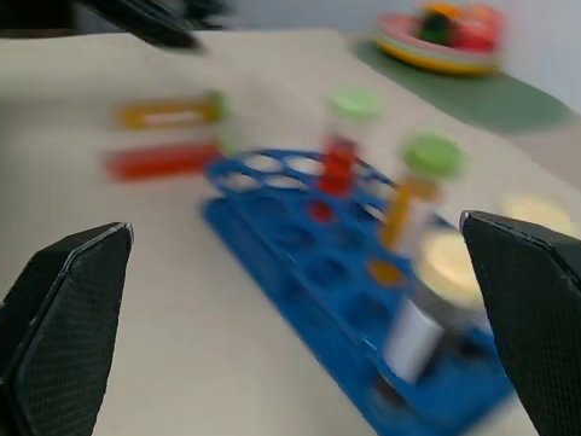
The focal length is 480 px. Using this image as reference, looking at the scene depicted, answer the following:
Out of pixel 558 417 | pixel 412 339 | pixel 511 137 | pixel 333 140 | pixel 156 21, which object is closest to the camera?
pixel 558 417

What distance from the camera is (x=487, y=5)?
774mm

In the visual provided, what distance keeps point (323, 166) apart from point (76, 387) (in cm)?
29.5

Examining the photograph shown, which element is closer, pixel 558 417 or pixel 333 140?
pixel 558 417

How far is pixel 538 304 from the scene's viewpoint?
3.09 inches

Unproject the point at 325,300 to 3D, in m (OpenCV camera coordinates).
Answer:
(0.020, 0.047, 0.275)

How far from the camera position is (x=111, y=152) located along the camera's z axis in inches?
16.87

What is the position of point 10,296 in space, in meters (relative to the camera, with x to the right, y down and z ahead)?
(-0.039, 0.011, 0.064)

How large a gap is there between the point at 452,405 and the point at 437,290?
0.229ft

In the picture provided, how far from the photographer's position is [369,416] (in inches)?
10.57

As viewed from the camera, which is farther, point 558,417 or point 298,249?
point 298,249

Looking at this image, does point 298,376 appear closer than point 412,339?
No

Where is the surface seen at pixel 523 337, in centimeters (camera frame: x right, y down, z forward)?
(3.9, 2.0, 8.3)

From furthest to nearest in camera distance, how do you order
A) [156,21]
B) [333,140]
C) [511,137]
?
[511,137], [333,140], [156,21]

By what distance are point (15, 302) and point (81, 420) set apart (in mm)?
22

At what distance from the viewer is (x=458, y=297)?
0.654ft

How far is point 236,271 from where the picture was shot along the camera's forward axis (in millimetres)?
340

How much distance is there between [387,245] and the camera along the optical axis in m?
0.320

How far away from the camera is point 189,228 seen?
36.7 centimetres

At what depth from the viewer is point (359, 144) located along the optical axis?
332 millimetres

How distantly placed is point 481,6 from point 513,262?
76.4 cm

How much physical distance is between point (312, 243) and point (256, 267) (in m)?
0.043

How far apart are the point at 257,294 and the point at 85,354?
10.10 inches
